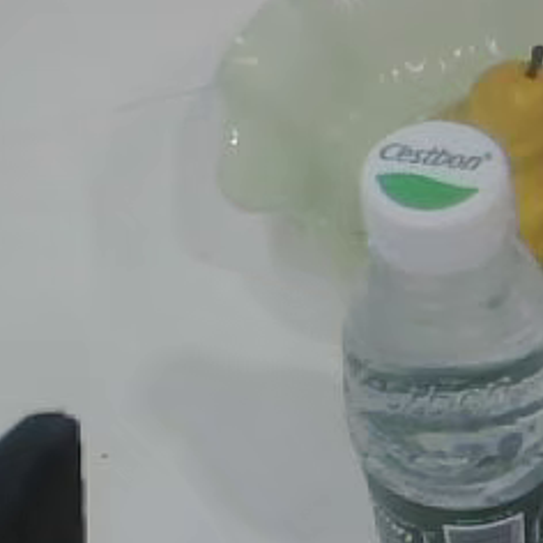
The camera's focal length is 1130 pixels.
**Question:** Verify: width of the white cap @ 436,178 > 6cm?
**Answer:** no

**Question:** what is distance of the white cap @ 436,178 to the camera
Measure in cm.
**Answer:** 23.6

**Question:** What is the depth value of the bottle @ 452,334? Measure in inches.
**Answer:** 10.0

